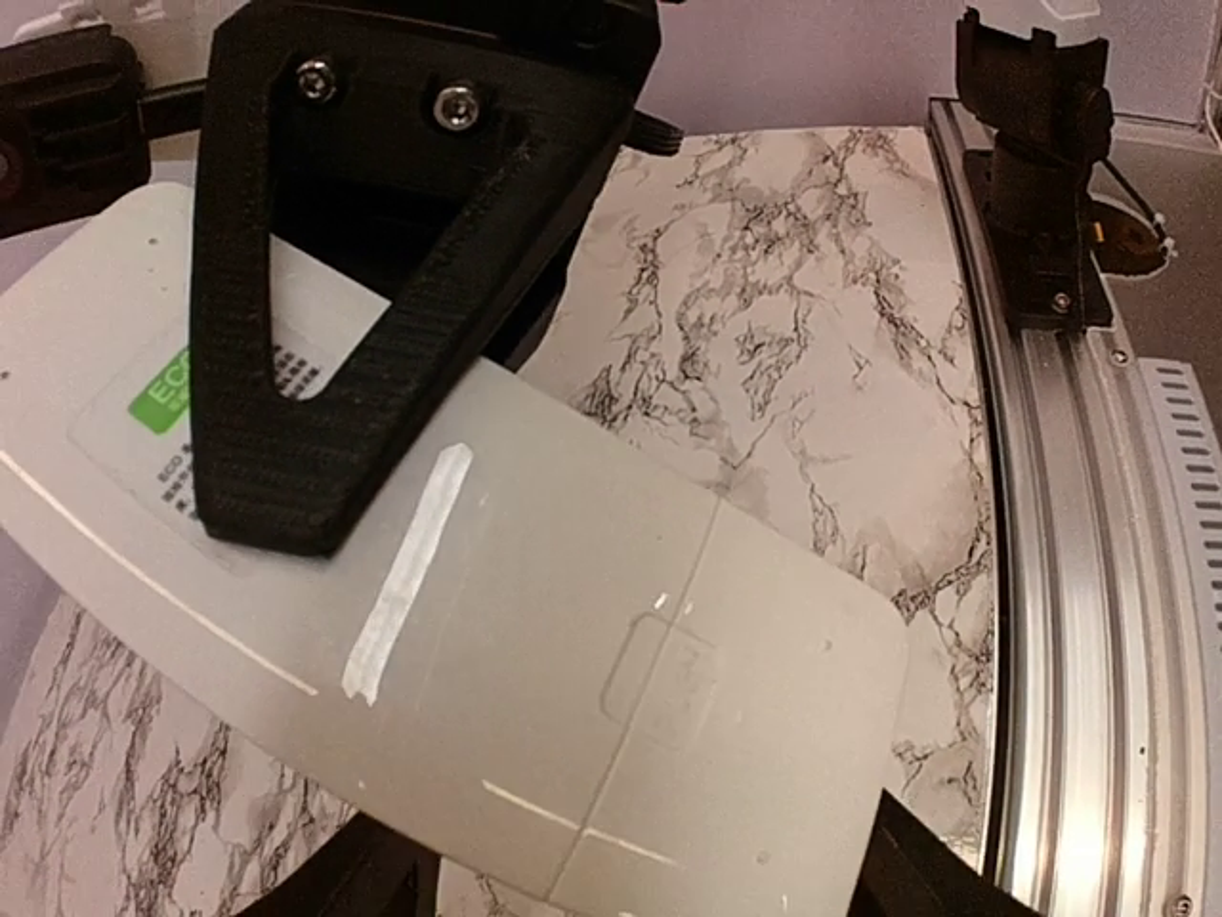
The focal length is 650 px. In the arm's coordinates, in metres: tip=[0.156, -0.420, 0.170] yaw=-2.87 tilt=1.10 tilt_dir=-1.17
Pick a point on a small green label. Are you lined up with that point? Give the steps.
Small green label: pixel (163, 402)
Where the gripper would land if it went straight down: (629, 806)
Gap right in the picture ≈ -0.032 m
Gap up in the picture ≈ 0.027 m
Picture right, in the arm's axes = (cos(yaw), sin(yaw)) = (cos(-2.87), sin(-2.87)) = (-0.963, -0.268)
Picture up, in the arm's axes = (-sin(yaw), cos(yaw)) = (0.268, -0.963)
Move = gap right · picture right + gap up · picture up = -0.032 · (-0.963, -0.268) + 0.027 · (0.268, -0.963) = (0.038, -0.017) m
New position = tip + move = (0.156, -0.420) + (0.038, -0.017) = (0.194, -0.437) m
Distance to move = √(0.038² + (-0.017)²) = 0.042 m
Lined up (within 0.02 m)? 0.042 ≥ 0.02, so no
